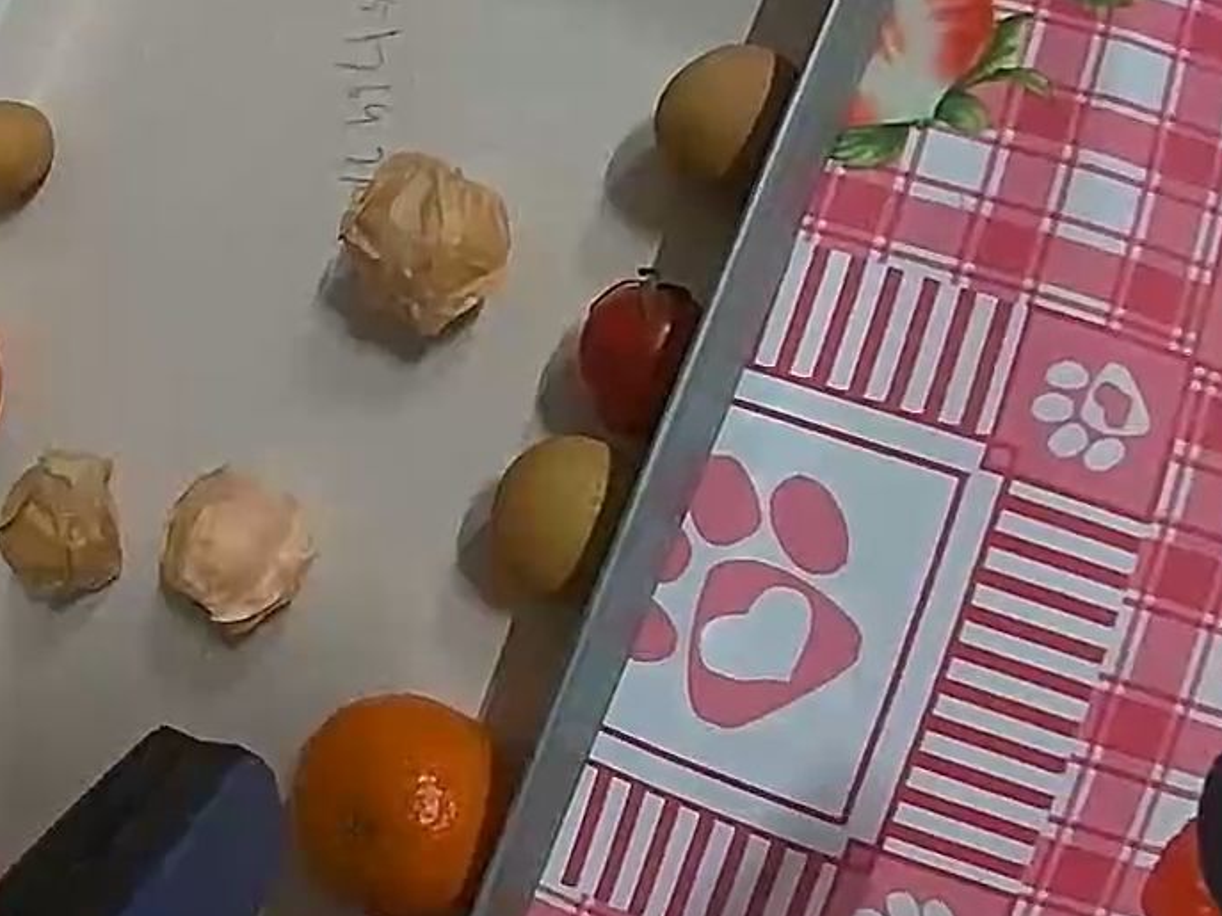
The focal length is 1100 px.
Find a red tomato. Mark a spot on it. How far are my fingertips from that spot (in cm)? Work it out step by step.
Where the fingertips would meet: at (746, 746), depth ≈ 12.9 cm
Red tomato: at (630, 347), depth ≈ 17.5 cm
Ahead = object depth - fingertip depth = 17.5 - 12.9 = 4.6 cm
Right of the fingertips ≈ -1.8 cm
Down from the fingertips ≈ -5.2 cm
Distance = √(ahead² + right² + down²) = √(4.6² + (-1.8)² + (-5.2)²) = 7.2 cm
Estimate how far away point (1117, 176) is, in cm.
18.3
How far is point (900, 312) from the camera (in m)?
0.189
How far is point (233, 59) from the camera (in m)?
0.221
